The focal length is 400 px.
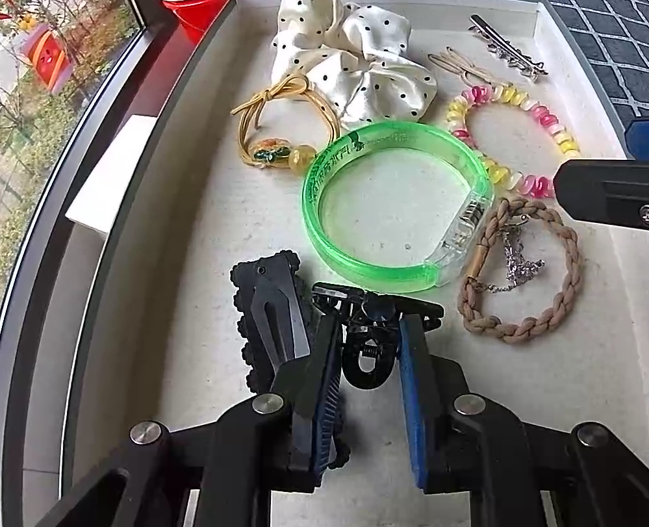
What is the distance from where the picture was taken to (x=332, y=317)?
11.8 centimetres

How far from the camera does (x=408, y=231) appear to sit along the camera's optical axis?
6.21 inches

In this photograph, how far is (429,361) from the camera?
0.096 meters

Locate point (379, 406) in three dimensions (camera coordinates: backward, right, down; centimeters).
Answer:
(-13.1, 1.8, 4.9)

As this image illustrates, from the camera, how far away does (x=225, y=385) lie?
14.1 cm

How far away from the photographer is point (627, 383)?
0.384 feet

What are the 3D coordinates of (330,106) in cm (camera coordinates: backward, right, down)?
(-17.1, 0.2, -7.0)

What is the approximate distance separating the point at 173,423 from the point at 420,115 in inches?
6.73

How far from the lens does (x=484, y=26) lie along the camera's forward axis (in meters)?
0.203

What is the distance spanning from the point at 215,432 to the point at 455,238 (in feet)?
0.350

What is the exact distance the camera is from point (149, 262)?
0.158 meters

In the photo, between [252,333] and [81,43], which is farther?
[81,43]

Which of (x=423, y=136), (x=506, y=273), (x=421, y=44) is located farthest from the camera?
(x=421, y=44)

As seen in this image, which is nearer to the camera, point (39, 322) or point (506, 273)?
point (506, 273)

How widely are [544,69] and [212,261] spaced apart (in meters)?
0.219

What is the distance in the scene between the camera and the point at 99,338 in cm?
12.7

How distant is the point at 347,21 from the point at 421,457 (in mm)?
196

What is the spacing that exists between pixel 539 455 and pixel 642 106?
23.8cm

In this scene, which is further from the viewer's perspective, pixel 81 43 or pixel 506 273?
pixel 81 43

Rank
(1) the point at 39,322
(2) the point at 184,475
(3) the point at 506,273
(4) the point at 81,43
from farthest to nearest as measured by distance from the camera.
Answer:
1. (4) the point at 81,43
2. (1) the point at 39,322
3. (3) the point at 506,273
4. (2) the point at 184,475

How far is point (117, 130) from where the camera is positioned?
2.882 feet

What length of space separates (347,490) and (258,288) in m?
0.079

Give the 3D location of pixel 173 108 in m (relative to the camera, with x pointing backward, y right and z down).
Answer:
(-0.173, -0.075, -0.072)
